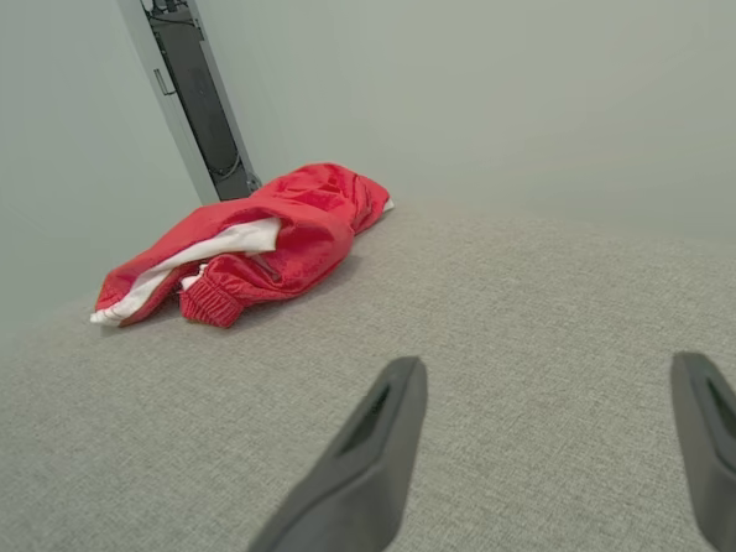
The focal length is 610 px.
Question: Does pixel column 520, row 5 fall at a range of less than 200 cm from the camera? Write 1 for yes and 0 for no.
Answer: 1

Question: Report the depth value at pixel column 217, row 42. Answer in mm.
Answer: 1174 mm

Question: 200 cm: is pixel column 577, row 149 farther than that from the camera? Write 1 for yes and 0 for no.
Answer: 0

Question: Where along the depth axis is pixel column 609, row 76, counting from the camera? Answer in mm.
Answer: 688 mm

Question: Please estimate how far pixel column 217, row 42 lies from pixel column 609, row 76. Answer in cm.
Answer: 73.1 cm

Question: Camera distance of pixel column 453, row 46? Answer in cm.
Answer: 82.8 cm

